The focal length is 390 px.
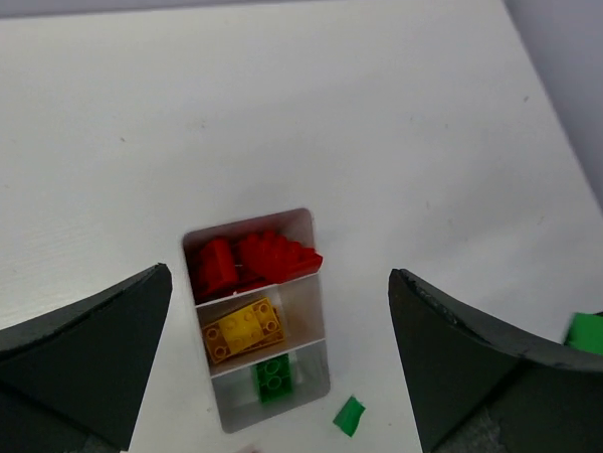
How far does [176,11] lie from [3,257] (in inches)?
12.28

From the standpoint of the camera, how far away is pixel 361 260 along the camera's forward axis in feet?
1.428

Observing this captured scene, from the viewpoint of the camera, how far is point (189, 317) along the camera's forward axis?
36.5 cm

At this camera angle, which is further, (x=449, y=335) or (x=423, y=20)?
(x=423, y=20)

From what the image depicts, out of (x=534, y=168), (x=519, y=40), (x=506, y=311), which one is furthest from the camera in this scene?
(x=519, y=40)

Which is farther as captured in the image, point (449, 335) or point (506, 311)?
point (506, 311)

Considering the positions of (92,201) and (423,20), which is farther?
(423,20)

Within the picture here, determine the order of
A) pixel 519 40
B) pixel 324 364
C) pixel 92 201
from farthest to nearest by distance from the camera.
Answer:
pixel 519 40, pixel 92 201, pixel 324 364

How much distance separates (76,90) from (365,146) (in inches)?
12.41

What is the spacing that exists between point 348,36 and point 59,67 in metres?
0.336

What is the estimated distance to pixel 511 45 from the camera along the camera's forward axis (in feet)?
1.978

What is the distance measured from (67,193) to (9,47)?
0.158 meters

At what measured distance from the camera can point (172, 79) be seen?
1.368ft

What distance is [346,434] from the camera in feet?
1.225

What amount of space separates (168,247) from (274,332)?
131mm

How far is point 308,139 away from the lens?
0.451 m

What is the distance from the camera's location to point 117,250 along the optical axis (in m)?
0.359

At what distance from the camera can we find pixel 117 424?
4.15 inches

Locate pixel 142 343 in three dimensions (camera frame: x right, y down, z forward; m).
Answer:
(-0.050, 0.037, 0.123)

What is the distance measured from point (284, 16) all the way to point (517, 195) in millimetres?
382

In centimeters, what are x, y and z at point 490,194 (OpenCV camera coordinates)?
(24.8, -4.1, 51.6)

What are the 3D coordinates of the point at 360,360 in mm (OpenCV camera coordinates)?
(61, 139, 407)

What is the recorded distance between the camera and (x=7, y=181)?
344 millimetres
